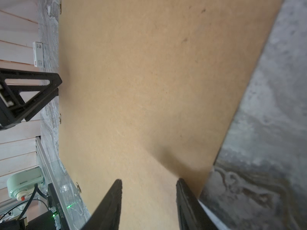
Looking at this photo, what's the depth of the board @ (142, 90)? Measure in millimetres.
~108 millimeters
Is the distance from the camera to the point at (202, 195) smaller than the distance from the camera to the point at (49, 90)? Reply YES or NO.
YES
The point at (79, 141): less than 500 millimeters from camera? Reply YES or NO.
YES
What's farther from the viewpoint: the point at (57, 36) or the point at (190, 78)?
The point at (57, 36)
From the viewpoint of this shot, is the point at (144, 21) under 63 millimeters away? Reply YES or NO.
NO
